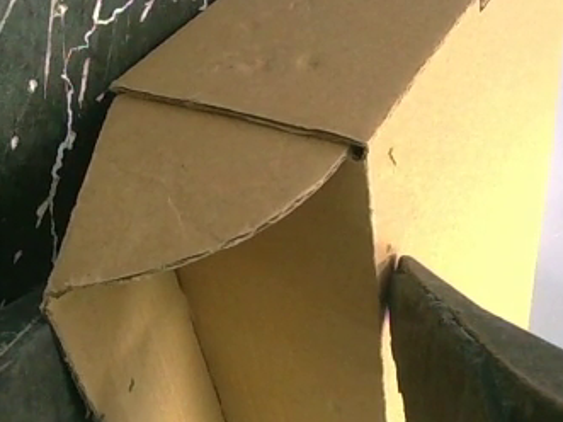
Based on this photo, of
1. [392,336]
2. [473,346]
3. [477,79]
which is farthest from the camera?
[477,79]

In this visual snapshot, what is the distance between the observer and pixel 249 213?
108 millimetres

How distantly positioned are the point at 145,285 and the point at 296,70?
2.14 inches

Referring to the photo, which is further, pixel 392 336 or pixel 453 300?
pixel 392 336

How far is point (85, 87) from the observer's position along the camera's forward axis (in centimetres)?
13.5

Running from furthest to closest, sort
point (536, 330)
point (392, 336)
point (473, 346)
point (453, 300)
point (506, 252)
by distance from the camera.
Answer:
1. point (536, 330)
2. point (506, 252)
3. point (392, 336)
4. point (453, 300)
5. point (473, 346)

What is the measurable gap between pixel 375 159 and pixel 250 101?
2.6 cm

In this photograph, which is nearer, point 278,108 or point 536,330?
point 278,108

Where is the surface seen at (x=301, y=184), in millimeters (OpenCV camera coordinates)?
(3, -4, 110)

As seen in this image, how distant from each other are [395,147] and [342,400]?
0.065 m

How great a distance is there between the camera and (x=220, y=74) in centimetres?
13.4

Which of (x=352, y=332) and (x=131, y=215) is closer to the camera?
(x=131, y=215)

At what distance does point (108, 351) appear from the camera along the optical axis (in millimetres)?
125

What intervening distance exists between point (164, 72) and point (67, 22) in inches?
0.86

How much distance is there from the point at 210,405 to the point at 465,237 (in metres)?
0.083

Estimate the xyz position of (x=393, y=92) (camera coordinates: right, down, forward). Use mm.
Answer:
(21, -22, 123)

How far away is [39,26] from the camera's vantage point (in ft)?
0.399

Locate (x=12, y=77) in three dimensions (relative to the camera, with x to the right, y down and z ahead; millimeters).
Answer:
(-49, -24, 119)

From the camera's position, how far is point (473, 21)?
15.1cm

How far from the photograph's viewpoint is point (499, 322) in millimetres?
104

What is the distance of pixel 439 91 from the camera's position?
0.140 meters

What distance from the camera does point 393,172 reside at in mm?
126
